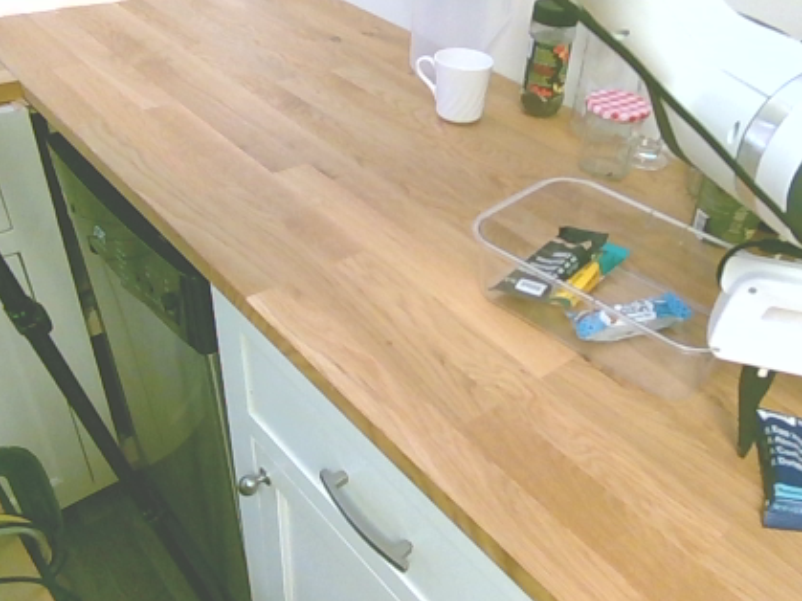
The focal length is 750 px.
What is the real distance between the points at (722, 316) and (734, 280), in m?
0.028
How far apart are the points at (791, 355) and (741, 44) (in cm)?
21.8
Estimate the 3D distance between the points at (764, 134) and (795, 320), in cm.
17.0
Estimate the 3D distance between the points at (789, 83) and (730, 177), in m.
0.059
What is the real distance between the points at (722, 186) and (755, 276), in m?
0.085
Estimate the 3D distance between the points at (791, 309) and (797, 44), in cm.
17.7
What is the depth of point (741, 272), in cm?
51.1
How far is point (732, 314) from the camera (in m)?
0.522
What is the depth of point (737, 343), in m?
0.533
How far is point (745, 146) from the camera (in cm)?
40.8
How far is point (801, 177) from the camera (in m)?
0.375
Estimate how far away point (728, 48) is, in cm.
44.0
